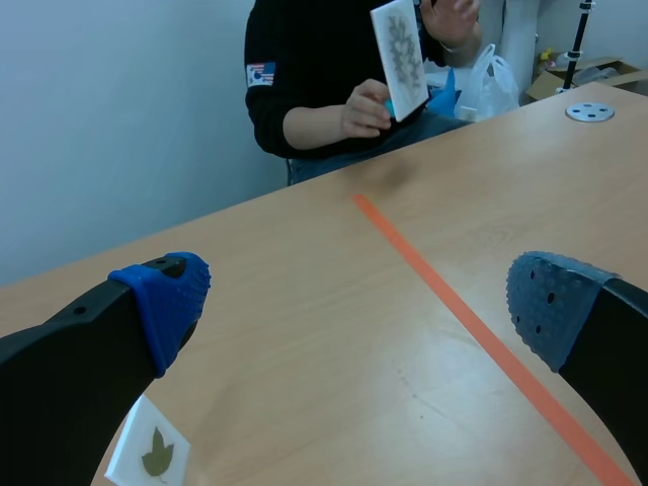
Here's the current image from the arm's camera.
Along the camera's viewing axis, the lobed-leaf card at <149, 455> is 12.0 in out.
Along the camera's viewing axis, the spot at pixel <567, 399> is 13.5 in out.
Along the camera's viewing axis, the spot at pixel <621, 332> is 3.1 in out.
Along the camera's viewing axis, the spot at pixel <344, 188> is 25.3 in out.
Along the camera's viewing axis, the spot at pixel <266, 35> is 32.3 in out.
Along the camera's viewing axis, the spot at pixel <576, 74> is 76.3 in out.
